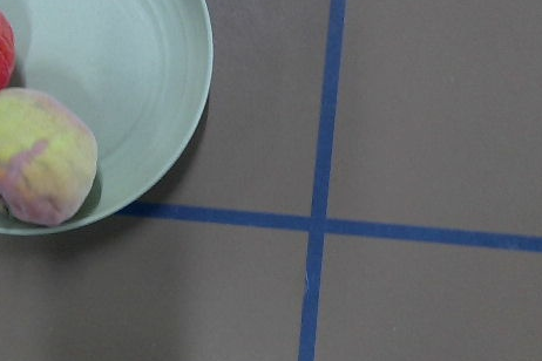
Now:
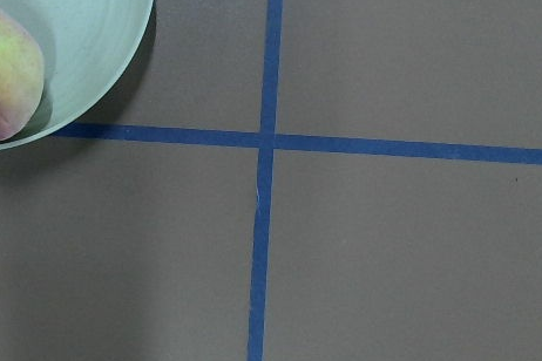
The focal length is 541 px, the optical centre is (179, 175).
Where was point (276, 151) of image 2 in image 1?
[326, 236]
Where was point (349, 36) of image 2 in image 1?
[404, 121]
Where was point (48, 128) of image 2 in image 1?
[99, 212]
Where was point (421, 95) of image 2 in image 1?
[479, 183]
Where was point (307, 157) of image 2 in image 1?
[359, 243]
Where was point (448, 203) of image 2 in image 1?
[505, 295]
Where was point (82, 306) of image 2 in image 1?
out of view
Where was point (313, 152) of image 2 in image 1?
[365, 239]
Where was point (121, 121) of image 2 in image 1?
[170, 200]
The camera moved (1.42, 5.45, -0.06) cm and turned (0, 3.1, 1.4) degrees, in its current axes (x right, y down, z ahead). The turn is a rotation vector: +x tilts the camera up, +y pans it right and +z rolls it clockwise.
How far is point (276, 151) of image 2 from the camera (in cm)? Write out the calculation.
Match in image 1: (326, 236)
Lens distortion: small
With the camera's turn undone = (326, 236) rotated by (0, -3.1, -1.4) degrees = (296, 232)
Disparity in y = 232 - 151 = 81 px
Pixels from centre = 232 - 175 = 57 px
Depth = (focal length × move down - pixels from centre × move ahead) / disparity = (541 × 5.45 - 57 × (-0.06)) / 81 = (2948.45 - (-3.42)) / 81 = 2951.87 / 81 = 36.4 cm
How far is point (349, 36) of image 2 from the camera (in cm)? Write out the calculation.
Match in image 1: (404, 121)
Lens distortion: small
With the camera's turn undone = (404, 121) rotated by (0, -3.1, -1.4) degrees = (369, 117)
Disparity in y = 117 - 36 = 81 px
Pixels from centre = 117 - 175 = -58 px
Depth = (focal length × move down - pixels from centre × move ahead) / disparity = (541 × 5.45 - (-58) × (-0.06)) / 81 = (2948.45 - 3.48) / 81 = 2944.97 / 81 = 36.4 cm
